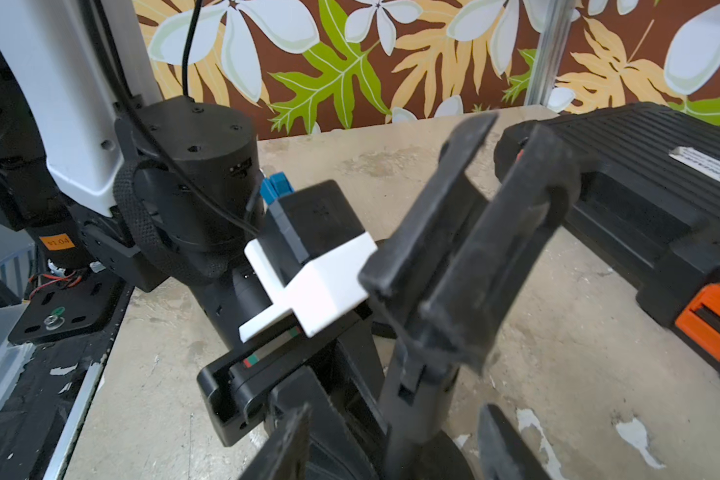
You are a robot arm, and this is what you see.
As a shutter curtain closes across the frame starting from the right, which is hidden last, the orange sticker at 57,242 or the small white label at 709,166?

The orange sticker.

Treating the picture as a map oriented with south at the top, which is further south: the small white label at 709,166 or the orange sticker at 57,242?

The small white label.

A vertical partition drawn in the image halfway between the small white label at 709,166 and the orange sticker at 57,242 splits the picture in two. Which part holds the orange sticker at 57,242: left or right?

Left.

